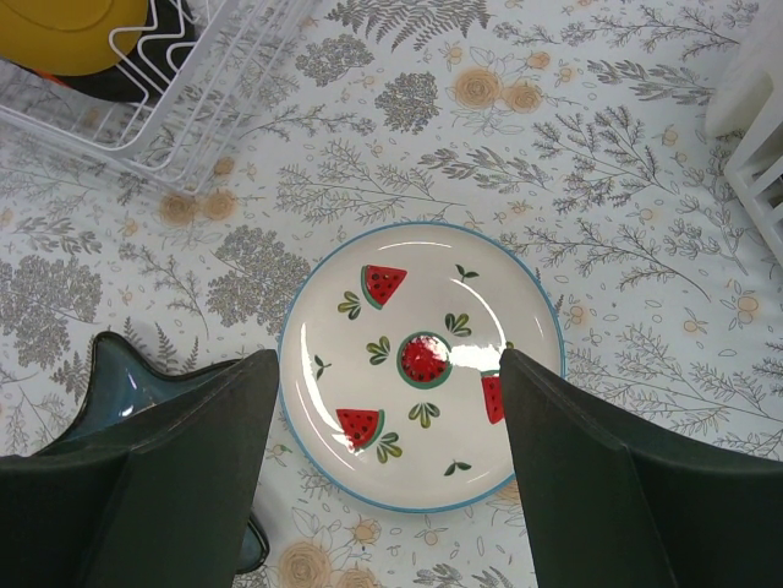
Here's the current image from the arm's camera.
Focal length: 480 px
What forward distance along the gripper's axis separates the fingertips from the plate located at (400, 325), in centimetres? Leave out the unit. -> 13.6
